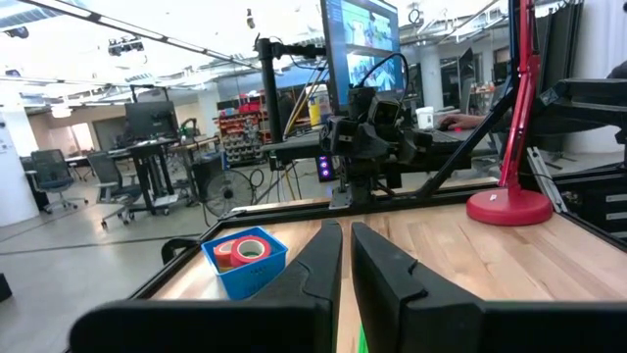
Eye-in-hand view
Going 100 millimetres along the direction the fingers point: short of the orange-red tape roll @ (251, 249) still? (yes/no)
yes
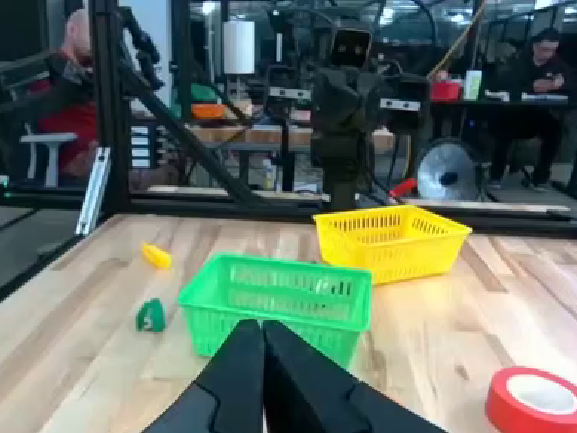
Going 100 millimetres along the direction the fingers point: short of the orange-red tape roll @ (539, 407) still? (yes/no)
yes
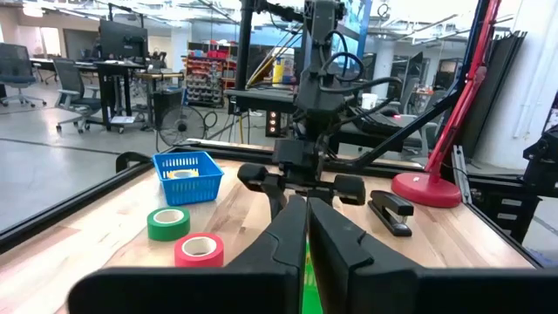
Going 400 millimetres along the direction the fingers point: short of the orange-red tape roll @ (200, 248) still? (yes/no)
no
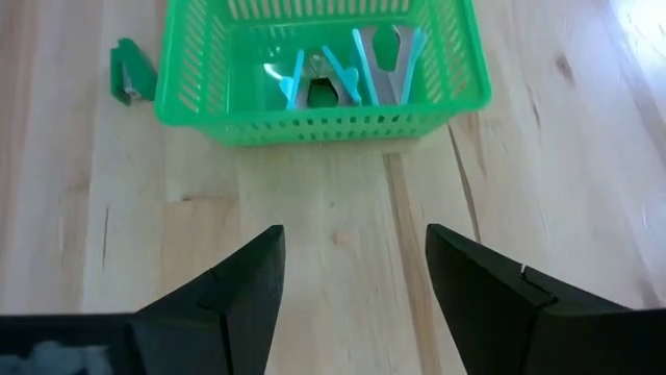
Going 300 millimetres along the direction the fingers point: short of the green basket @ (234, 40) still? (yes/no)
no
